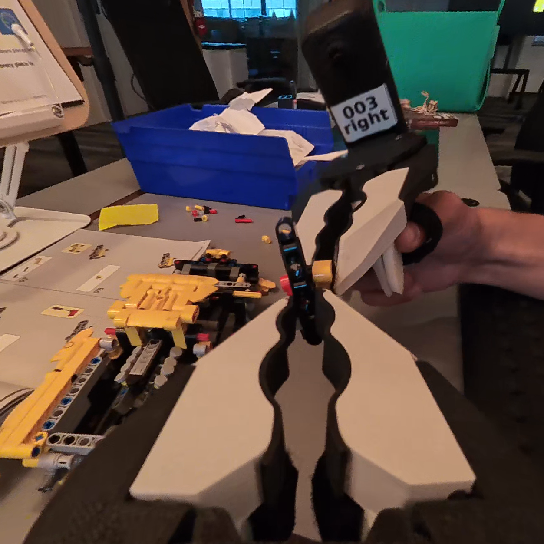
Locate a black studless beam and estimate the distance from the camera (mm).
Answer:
(297, 272), 139 mm

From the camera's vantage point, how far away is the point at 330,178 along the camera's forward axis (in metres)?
0.247

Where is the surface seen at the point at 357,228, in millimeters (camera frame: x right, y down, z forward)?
(44, -20, 174)

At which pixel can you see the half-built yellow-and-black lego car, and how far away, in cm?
[164,317], 23.2 cm

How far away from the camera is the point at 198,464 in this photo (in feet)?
0.214

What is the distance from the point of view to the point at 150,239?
482 mm

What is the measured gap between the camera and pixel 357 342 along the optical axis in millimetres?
99

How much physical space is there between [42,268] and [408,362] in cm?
45.0

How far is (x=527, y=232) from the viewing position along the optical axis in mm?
266

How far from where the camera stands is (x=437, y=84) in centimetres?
123.0

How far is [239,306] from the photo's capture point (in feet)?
0.994

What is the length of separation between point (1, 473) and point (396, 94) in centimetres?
34.4

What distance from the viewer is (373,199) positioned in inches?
7.61

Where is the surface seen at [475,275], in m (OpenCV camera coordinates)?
(0.174, 0.004, 0.281)
